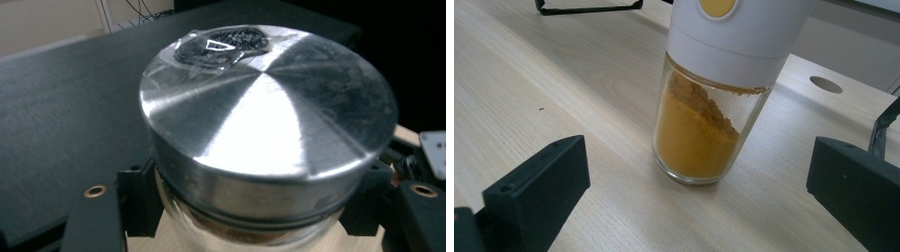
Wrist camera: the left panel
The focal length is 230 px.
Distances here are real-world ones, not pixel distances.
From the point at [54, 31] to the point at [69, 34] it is 0.068 m.
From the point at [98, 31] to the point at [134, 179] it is 1.579 m.
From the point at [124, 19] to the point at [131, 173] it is 1.637 m.
